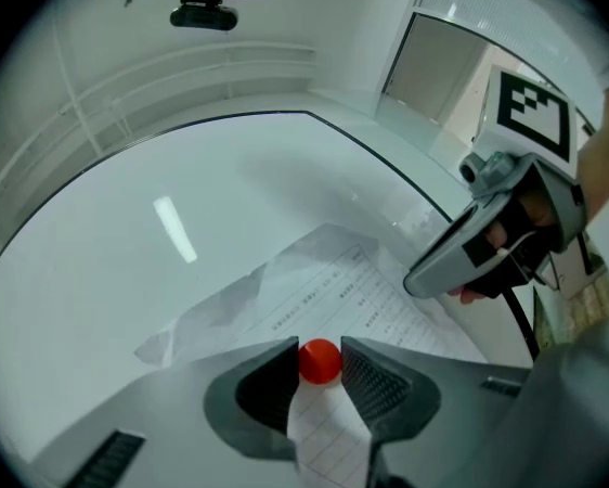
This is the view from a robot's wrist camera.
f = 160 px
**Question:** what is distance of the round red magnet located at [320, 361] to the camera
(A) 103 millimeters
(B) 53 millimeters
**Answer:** A

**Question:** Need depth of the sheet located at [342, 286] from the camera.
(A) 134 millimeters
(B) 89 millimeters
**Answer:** A

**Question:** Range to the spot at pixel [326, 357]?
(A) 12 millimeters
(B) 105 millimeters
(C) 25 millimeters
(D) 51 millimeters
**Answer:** B

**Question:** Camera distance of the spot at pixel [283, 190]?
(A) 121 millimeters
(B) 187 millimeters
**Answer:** B

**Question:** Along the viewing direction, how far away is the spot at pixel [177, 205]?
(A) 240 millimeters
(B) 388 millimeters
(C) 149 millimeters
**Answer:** C

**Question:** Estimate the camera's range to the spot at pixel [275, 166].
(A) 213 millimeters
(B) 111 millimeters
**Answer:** A

